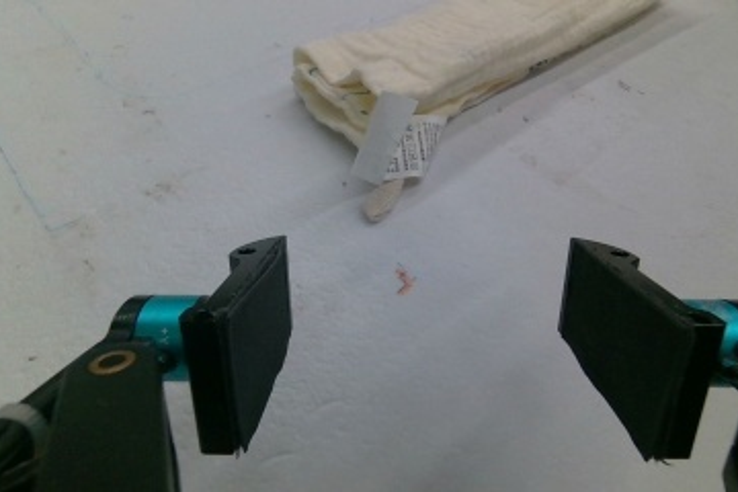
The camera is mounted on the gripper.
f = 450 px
Give the true size of the small white tag near (394, 107) along its longest axis. Give it in cm. No need to be exact. Leave out the unit. Answer: 3
